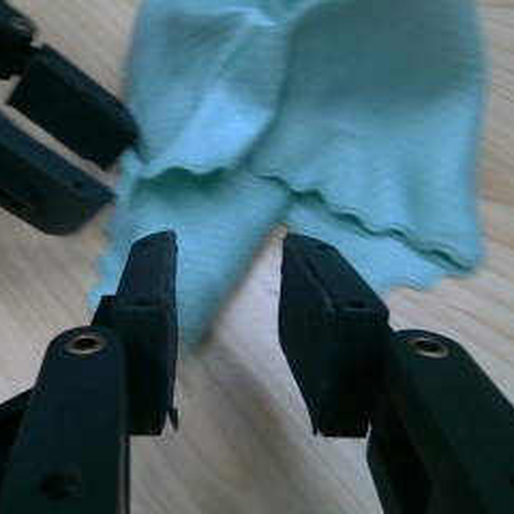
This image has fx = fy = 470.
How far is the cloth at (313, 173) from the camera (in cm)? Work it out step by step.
Physical size ≈ 11.8 cm
Edge pixels: (123, 173), (474, 173)
Apparent size = 474 - 123 = 351 px
Depth = focal length · physical size / apparent size = 470 · 11.8 / 351 = 15.8 cm
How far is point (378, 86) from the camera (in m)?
0.151
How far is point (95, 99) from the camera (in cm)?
14.8
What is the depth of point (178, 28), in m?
0.160
